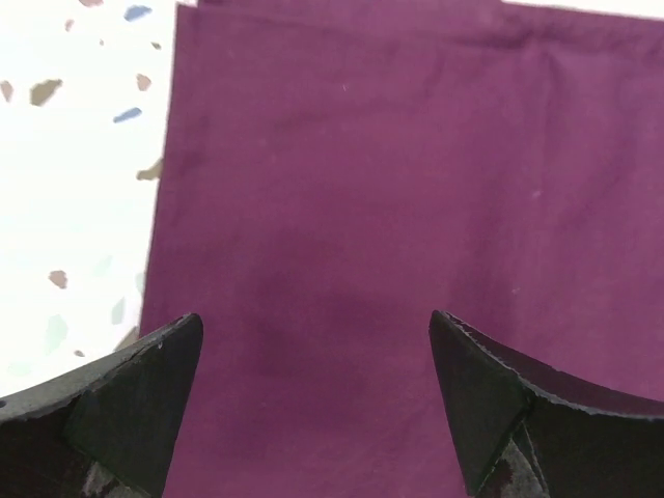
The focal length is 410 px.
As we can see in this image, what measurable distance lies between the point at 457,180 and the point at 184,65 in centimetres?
15.9

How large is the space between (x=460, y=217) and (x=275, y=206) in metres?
0.098

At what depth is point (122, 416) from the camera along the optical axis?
0.091 m

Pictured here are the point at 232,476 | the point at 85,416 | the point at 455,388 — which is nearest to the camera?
the point at 85,416

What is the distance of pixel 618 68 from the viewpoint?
0.726 ft

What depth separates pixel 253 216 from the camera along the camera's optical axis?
0.212m

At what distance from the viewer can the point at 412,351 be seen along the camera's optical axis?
209 millimetres

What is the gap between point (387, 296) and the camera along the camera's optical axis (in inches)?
8.29

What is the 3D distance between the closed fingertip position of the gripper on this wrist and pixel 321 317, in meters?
0.061

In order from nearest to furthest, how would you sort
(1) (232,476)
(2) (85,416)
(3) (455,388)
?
1. (2) (85,416)
2. (3) (455,388)
3. (1) (232,476)

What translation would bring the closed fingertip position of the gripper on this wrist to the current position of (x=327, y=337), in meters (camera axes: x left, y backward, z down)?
(-0.002, -0.060, 0.019)

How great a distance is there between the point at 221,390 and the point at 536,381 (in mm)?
164

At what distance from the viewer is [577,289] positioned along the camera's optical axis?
209mm

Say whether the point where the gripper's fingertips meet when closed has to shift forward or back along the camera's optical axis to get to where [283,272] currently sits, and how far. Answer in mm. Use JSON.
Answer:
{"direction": "forward", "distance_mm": 62}

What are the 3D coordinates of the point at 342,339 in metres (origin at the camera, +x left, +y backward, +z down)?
(-0.002, -0.208, 0.045)

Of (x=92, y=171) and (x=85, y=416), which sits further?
(x=92, y=171)

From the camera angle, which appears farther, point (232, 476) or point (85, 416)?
point (232, 476)

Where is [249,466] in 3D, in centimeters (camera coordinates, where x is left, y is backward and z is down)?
(4.5, -20.3, 10.8)

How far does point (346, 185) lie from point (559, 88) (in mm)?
129

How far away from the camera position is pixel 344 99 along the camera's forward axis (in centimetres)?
21.8

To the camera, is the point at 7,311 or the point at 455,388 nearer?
the point at 455,388

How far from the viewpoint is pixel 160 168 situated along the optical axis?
0.700 feet

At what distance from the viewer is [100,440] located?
3.23 inches

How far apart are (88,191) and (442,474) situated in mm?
235

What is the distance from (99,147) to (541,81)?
24.2 centimetres

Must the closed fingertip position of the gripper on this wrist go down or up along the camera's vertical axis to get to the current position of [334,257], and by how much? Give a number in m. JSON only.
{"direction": "up", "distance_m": 0.022}

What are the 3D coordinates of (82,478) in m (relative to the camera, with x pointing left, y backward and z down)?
(0.049, -0.076, 0.043)
